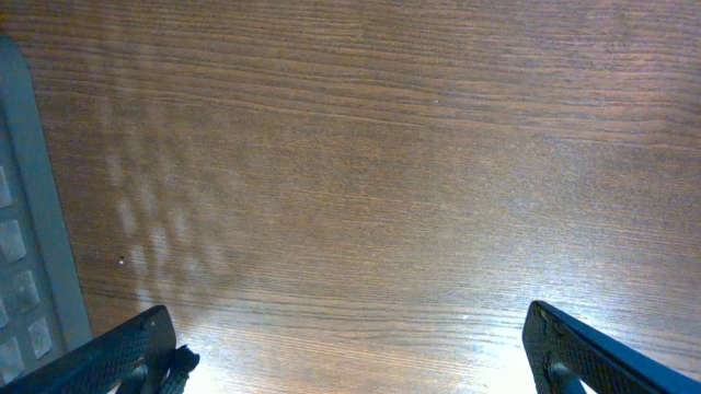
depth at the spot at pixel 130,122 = 260 millimetres.
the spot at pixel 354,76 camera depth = 235 millimetres.
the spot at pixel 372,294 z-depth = 271 millimetres.
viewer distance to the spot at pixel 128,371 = 77 millimetres.
